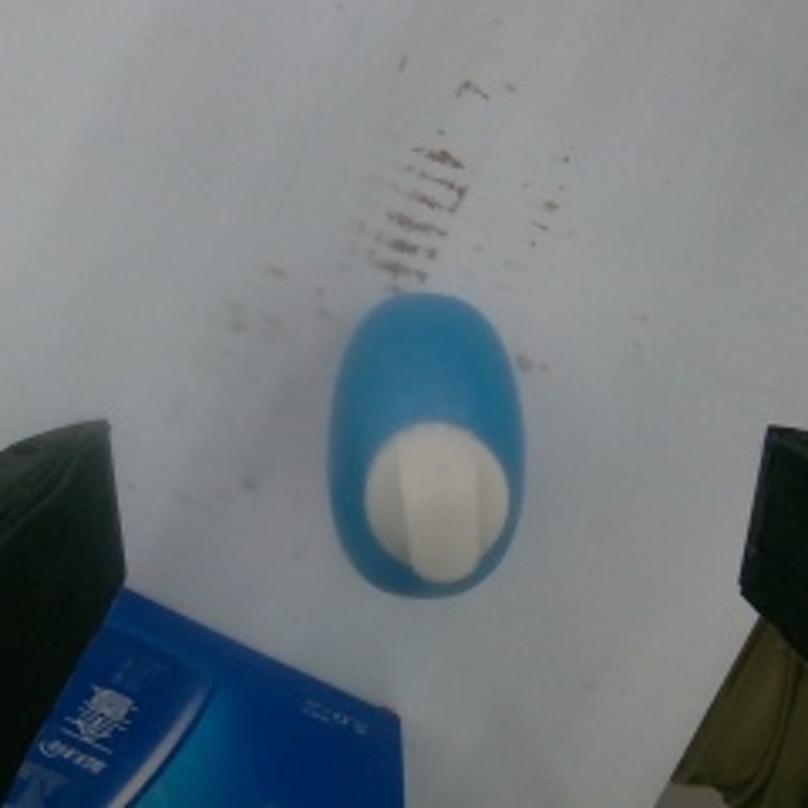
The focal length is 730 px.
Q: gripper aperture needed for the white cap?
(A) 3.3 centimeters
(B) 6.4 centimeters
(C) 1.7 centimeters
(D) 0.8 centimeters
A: A
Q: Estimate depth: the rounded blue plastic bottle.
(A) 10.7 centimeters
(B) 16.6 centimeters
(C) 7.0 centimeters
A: B
